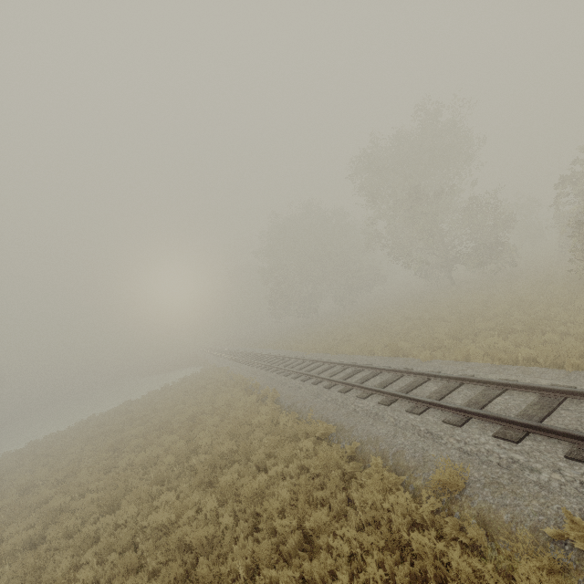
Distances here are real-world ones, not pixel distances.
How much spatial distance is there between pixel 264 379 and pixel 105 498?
33.6ft

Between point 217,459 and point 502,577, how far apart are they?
816cm

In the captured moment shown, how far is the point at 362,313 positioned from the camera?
33.2 metres

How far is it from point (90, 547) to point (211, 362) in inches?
1198

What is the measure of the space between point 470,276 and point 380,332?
689 inches

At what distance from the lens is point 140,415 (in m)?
21.6

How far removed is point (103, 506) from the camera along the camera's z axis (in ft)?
31.3

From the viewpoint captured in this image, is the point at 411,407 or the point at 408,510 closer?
the point at 408,510

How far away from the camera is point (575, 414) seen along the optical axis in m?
5.89

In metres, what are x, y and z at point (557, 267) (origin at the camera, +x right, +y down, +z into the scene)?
(19.34, -1.76, 21.23)

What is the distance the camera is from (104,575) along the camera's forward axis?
22.8 ft

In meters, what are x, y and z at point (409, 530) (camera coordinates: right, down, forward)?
(2.11, 4.30, 5.27)

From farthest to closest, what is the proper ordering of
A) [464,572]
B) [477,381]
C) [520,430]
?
1. [477,381]
2. [520,430]
3. [464,572]

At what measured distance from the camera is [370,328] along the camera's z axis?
2425 cm

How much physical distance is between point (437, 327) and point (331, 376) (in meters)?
7.33

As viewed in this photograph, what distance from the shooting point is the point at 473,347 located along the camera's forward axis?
11.1 meters

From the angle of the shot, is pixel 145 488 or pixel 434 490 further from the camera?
pixel 145 488

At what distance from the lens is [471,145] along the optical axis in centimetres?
2567

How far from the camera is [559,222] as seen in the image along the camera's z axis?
2491cm

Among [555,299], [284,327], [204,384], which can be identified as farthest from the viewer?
[284,327]

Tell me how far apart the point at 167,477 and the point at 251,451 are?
315 centimetres

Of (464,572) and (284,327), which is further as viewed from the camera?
(284,327)
